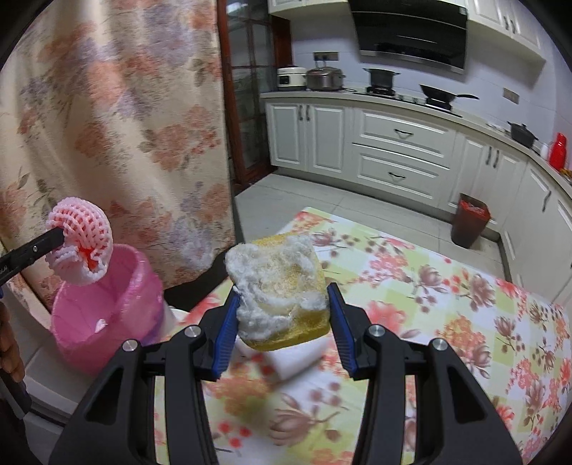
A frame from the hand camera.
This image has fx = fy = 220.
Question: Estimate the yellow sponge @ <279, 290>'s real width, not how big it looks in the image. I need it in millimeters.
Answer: approximately 45 mm

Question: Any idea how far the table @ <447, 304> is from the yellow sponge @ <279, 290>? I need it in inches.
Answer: approximately 12.8 in

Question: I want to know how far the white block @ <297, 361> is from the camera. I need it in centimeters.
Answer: approximately 20.1 cm

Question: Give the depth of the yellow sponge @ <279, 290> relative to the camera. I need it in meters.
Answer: approximately 0.111 m

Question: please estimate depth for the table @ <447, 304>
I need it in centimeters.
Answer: approximately 27.5 cm

